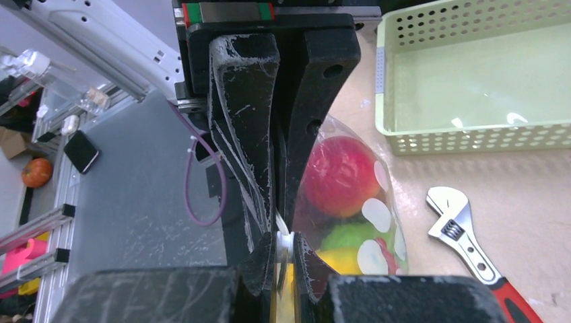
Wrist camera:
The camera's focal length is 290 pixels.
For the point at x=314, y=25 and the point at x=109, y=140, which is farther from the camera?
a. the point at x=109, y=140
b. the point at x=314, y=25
a. the point at x=109, y=140
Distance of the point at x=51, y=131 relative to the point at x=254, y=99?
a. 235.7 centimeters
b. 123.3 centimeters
b. 123.3 centimeters
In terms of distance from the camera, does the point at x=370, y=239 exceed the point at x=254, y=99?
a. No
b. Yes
b. Yes
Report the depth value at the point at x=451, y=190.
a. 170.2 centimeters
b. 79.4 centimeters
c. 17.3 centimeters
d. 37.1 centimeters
d. 37.1 centimeters
